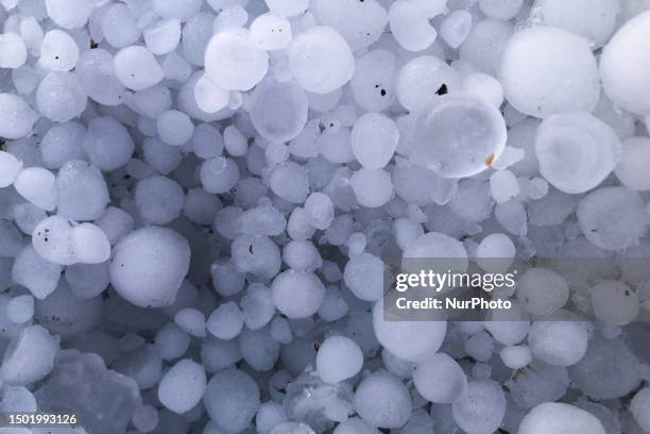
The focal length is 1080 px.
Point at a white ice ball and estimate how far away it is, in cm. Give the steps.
Location: (549, 72)
Edge pixels: (502, 57), (599, 88)
Size in the image = √((599 - 502)² + (88 - 57)²) = 102 px
Actual size ≈ 2.5 cm
Distance from the camera = focal length × actual size / size in the image = 1080 × 2.5 / 102 = 26.5 cm
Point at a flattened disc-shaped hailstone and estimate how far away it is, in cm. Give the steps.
Location: (150, 266)
Edge pixels: (125, 299), (175, 232)
Size in the image = √((175 - 125)² + (299 - 232)²) = 84 px
Actual size ≈ 2.3 cm
Distance from the camera = focal length × actual size / size in the image = 1080 × 2.3 / 84 = 29.6 cm
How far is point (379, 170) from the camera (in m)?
0.289
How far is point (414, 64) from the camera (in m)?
0.281
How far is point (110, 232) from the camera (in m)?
0.294
